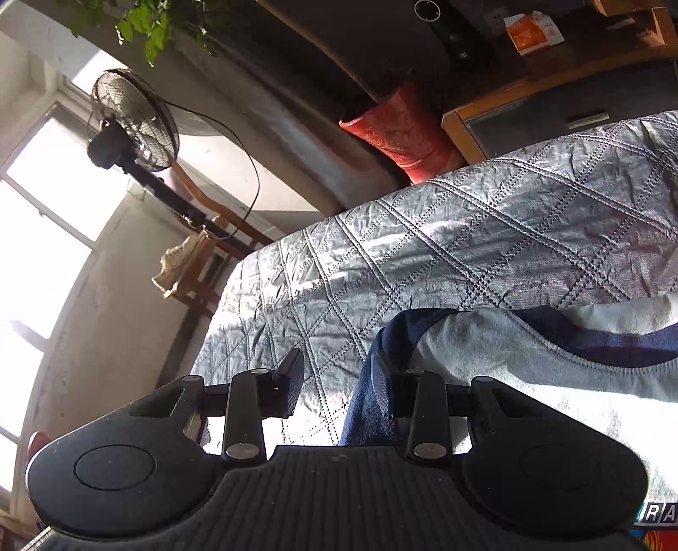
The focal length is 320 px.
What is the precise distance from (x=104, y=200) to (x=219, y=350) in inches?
86.57

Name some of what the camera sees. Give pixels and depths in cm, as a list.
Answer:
- wooden cabinet [551, 110]: 46.5 cm
- pale blue T-shirt [530, 373]: 13.3 cm
- black fan [131, 123]: 72.2 cm
- red bag [398, 127]: 69.4 cm
- grey quilted bedcover [466, 237]: 22.0 cm
- wooden chair [199, 271]: 115.1 cm

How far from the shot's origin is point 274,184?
100.7 cm

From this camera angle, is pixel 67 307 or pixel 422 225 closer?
pixel 422 225

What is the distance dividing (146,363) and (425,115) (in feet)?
7.385

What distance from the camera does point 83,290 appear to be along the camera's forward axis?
5.557 feet

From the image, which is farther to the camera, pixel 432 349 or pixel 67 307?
pixel 67 307

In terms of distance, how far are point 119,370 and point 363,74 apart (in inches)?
90.03

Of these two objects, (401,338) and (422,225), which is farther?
(422,225)

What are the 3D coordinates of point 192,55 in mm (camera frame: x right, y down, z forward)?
(-438, -689, 690)

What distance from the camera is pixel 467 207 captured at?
231 mm

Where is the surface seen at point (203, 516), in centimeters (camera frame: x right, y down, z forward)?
(-2.2, 3.7, 3.7)

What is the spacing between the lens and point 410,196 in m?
0.295

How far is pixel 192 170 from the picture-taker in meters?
1.085

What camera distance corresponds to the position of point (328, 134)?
0.867 metres

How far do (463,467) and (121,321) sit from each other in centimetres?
239.4

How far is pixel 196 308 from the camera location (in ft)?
4.796

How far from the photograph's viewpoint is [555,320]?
13.2cm
